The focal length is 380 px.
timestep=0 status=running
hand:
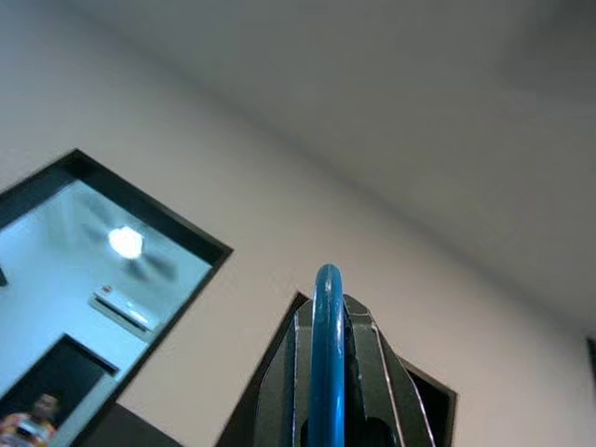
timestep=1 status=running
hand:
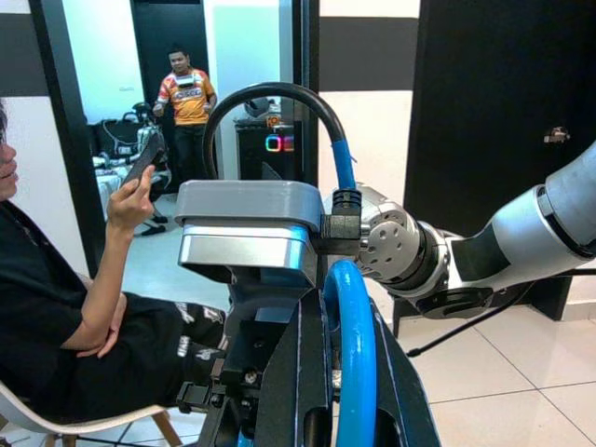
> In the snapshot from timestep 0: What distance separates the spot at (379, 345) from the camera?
3.3 inches.
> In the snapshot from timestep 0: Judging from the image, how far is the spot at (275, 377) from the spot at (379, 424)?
0.9 inches.
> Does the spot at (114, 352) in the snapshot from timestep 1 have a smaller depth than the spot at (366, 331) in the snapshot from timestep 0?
Nope.
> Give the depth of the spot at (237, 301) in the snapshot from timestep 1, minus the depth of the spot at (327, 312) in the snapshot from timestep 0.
3.2 inches.
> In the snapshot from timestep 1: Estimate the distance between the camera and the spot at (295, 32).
41.8 inches.
